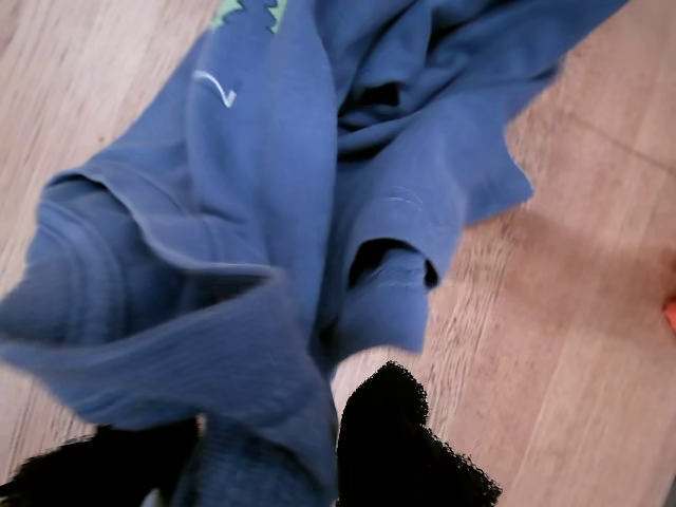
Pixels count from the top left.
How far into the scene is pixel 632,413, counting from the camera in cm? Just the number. 30.1
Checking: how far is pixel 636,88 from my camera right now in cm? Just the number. 27.0
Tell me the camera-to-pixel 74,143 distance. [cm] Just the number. 20.4
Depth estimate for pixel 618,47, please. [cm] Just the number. 26.4
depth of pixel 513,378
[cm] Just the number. 27.3
